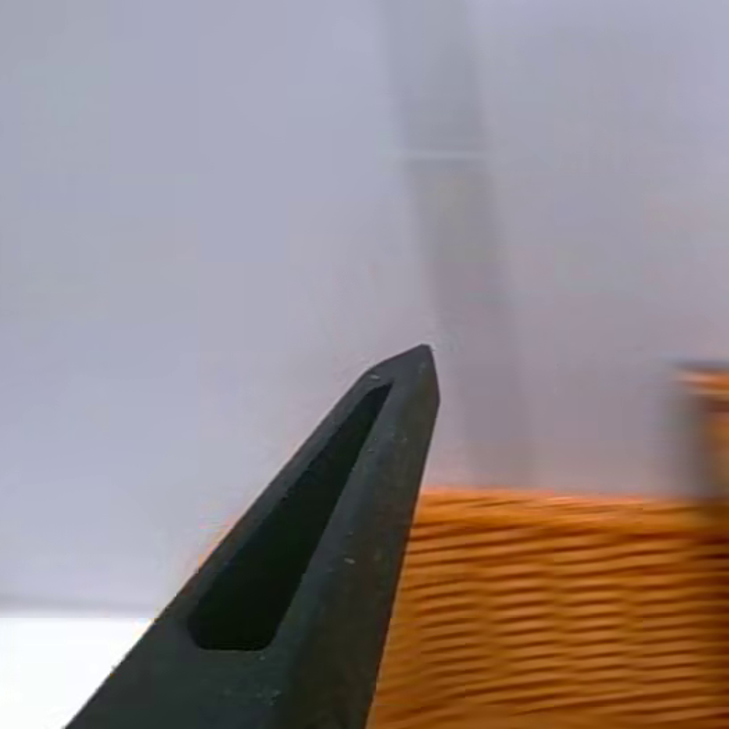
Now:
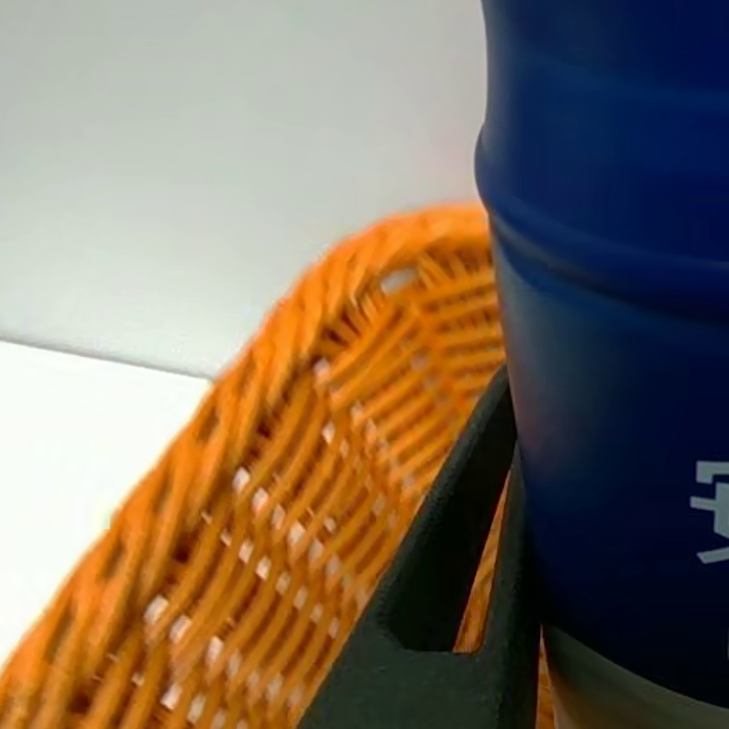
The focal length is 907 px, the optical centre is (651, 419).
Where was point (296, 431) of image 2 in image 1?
hidden
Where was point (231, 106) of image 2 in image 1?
[164, 430]
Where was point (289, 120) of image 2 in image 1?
[209, 436]
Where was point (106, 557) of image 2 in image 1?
out of view
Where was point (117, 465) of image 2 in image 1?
[70, 686]
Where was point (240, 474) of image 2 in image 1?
hidden
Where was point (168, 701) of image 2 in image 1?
out of view
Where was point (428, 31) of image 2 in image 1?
[307, 387]
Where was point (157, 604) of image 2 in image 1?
out of view
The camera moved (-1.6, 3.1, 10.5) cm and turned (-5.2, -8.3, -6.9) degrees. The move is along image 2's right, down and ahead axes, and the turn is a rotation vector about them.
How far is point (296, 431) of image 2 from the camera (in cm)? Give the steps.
Same point in image 1: hidden, so can't triangulate
Estimated depth ≈ 16.7 cm
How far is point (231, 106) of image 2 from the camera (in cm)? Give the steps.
Same point in image 1: (164, 430)
Lens distortion: small
Without the rotation = (164, 430) rotated by (5.2, 8.3, 6.9) degrees = (327, 302)
Shift in y = 302 - 106 = 196 px
Pixels from centre = 302 - 419 = -117 px
Depth = (focal length × move down - pixels from centre × move ahead) / shift = (907 × 3.1 - (-117) × 10.5) / 196 = (2811.7 - (-1228.5)) / 196 = 4040.2 / 196 = 20.6 cm
